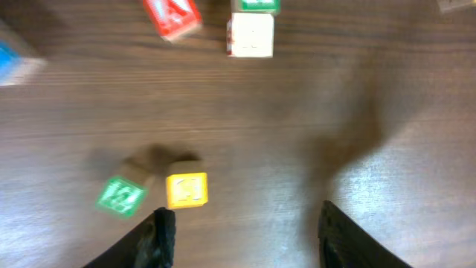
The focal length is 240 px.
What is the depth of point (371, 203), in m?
0.284
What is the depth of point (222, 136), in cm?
23.2
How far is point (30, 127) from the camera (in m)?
0.201
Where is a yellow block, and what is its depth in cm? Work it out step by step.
Position in the image: (187, 188)
Edges: (167, 192), (207, 189)
Apparent span = sqrt((207 - 167)**2 + (192 - 189)**2) = 40 px
True span ~ 3.3 cm
Depth = focal length * true span / apparent span = 240 * 3.3 / 40 = 19.8 cm
